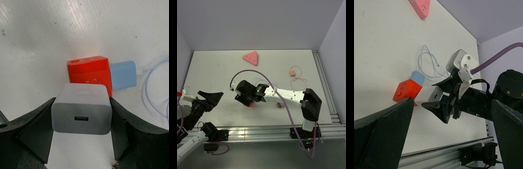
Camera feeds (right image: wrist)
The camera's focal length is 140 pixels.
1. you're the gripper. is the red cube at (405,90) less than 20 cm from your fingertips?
no
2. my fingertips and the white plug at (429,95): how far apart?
about 20.1 cm
